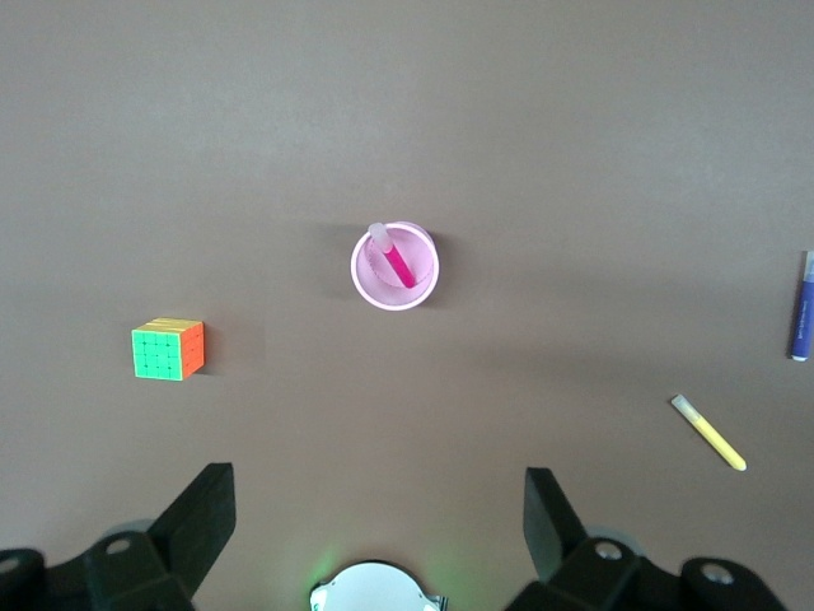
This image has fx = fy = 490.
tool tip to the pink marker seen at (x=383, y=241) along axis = 34.2 centimeters
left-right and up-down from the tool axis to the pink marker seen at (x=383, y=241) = left 1.7 centimeters, up 10.3 centimeters
